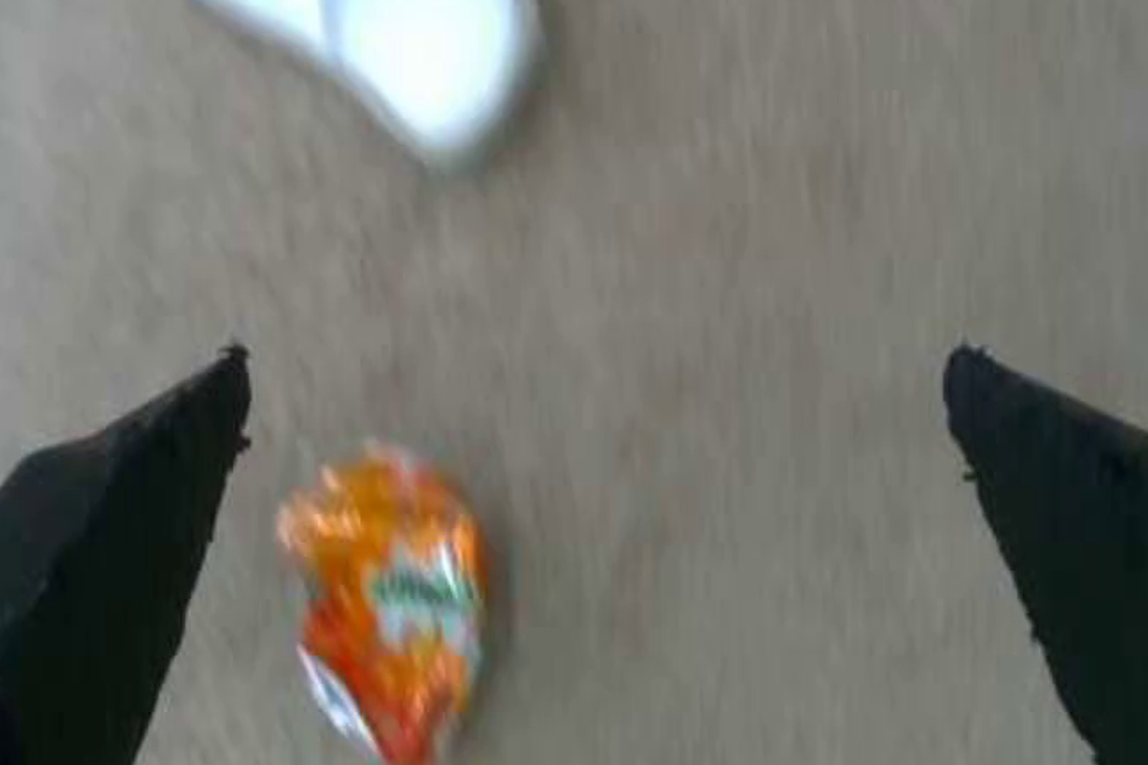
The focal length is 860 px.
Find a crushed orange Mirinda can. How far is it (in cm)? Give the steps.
Location: (385, 543)
Endpoints: (304, 626), (484, 593)
Apparent span = sqrt((484 - 304)**2 + (626 - 593)**2) = 183 px
Actual span ~ 7.6 cm
Depth = focal length * actual span / apparent span = 860 * 7.6 / 183 = 35.7 cm
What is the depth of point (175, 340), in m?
0.462
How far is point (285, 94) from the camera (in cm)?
46.0
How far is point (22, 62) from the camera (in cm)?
53.2
